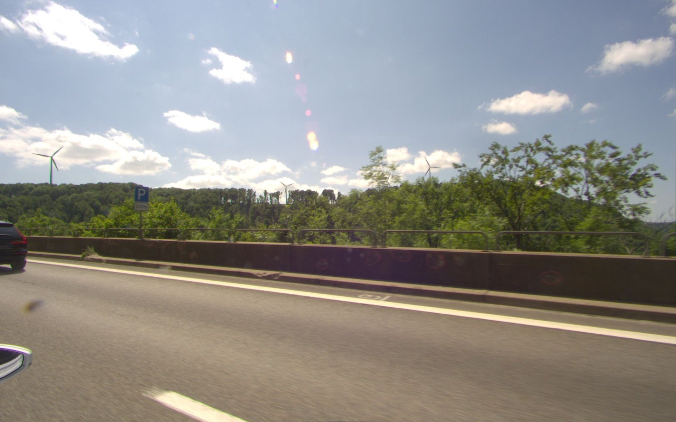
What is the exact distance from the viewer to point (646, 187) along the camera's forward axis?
13.7m

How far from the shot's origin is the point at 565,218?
13340mm

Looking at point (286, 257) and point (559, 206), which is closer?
point (286, 257)

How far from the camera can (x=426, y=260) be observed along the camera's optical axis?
7.42 metres

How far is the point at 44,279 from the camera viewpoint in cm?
945

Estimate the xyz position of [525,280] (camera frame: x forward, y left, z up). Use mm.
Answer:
(6454, -3496, -1136)

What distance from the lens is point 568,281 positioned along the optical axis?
6.11 m

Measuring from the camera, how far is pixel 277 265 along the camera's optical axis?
9.57 m

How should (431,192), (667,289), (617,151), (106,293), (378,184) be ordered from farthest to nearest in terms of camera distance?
(431,192), (617,151), (378,184), (106,293), (667,289)

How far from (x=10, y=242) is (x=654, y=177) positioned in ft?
70.3

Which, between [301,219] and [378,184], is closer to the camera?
[378,184]

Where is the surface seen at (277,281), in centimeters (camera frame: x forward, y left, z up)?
(867, 152, -154)

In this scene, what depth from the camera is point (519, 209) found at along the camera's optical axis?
16270 millimetres

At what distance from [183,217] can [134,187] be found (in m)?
10.2

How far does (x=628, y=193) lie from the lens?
1212 cm

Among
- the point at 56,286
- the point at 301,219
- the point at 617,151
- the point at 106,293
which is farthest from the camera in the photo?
the point at 301,219

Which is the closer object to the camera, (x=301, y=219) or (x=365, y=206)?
(x=365, y=206)

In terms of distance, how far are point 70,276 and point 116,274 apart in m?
1.11

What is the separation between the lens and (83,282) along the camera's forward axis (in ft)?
28.6

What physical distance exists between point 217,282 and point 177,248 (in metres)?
4.10

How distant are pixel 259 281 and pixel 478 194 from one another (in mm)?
13274

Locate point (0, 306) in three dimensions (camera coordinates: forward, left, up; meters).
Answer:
(6.27, 6.13, -1.55)

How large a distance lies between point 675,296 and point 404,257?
443 centimetres
